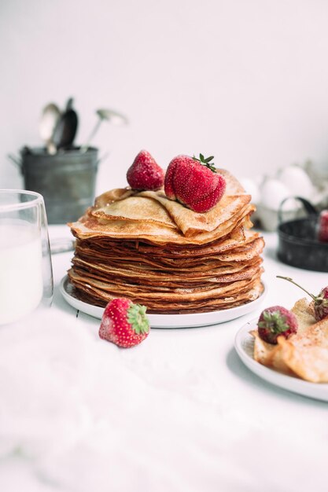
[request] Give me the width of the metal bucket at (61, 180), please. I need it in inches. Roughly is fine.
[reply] Around 5 inches across.
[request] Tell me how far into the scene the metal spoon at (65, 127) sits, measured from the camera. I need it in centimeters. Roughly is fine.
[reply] 129 centimeters, roughly.
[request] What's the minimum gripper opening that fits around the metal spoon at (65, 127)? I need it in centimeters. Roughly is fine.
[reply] 3 centimeters
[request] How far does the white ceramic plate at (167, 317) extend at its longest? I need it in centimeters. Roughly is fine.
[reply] 18 centimeters end to end.
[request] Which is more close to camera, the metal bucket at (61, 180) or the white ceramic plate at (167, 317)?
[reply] The white ceramic plate is closer to the camera.
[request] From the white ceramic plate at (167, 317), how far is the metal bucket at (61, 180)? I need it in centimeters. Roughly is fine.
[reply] My estimate is 52 centimeters.
